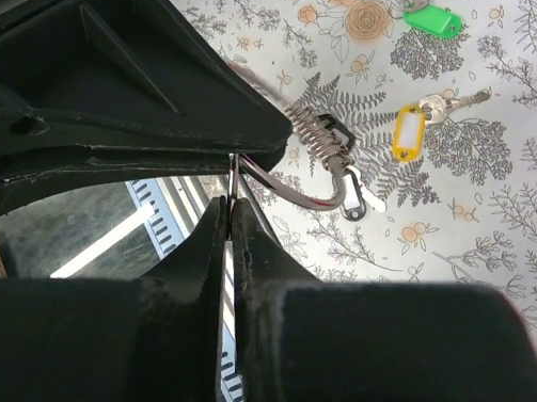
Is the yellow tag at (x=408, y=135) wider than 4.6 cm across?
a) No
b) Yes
a
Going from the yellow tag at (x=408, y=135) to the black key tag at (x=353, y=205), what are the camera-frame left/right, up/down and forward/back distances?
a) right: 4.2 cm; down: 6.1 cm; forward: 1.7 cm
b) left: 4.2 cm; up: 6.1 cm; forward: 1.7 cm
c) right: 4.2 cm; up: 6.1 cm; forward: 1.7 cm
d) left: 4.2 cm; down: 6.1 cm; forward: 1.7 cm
d
